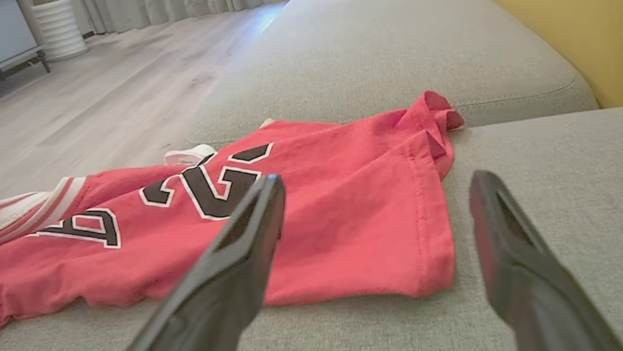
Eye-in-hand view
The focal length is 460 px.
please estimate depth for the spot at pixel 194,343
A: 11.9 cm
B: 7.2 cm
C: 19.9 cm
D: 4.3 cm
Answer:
B
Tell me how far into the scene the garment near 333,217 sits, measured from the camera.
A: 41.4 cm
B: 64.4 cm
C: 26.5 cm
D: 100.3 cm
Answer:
C
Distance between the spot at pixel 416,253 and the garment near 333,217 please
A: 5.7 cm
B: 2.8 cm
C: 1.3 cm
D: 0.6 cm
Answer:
A
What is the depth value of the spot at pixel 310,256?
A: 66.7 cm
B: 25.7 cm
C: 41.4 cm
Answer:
B
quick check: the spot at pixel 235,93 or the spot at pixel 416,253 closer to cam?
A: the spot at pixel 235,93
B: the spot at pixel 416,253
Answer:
B
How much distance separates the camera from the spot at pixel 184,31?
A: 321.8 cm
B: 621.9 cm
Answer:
A
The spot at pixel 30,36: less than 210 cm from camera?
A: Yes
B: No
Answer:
B
